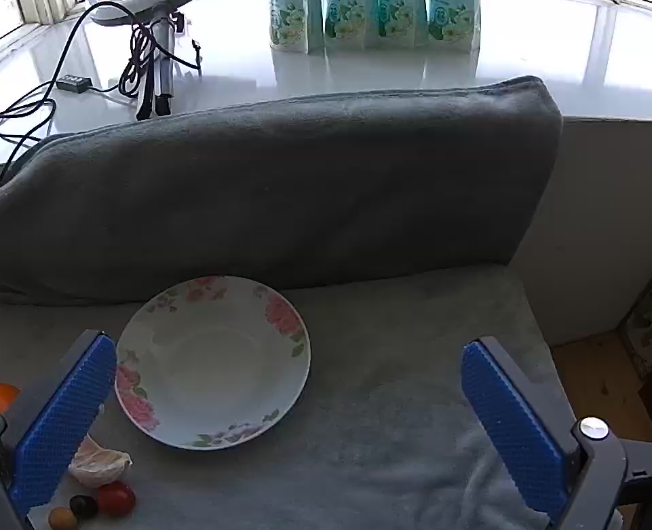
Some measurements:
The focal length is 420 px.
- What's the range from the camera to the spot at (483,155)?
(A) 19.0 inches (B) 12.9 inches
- B
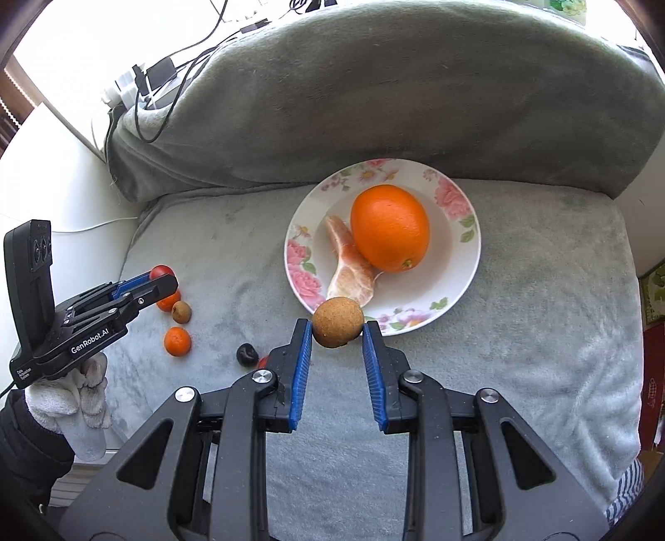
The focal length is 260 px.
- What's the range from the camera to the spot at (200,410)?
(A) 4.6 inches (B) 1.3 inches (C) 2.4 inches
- C
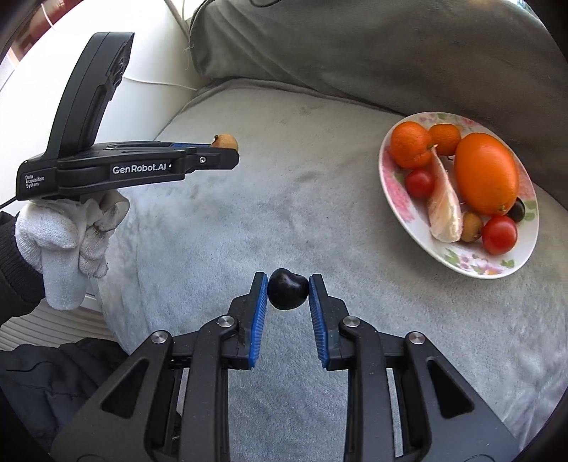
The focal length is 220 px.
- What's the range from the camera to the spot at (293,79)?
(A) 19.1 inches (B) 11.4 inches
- B
